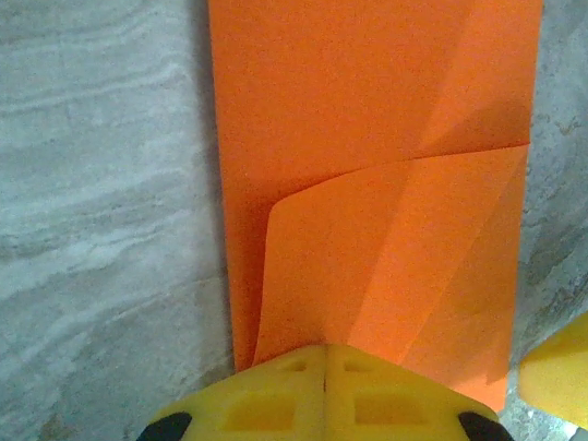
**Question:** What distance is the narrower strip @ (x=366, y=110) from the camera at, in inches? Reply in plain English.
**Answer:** The depth of the narrower strip @ (x=366, y=110) is 3.3 inches.

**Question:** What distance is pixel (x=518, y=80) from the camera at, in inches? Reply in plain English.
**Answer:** The depth of pixel (x=518, y=80) is 4.3 inches.

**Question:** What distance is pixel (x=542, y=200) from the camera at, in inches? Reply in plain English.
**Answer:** The depth of pixel (x=542, y=200) is 5.2 inches.

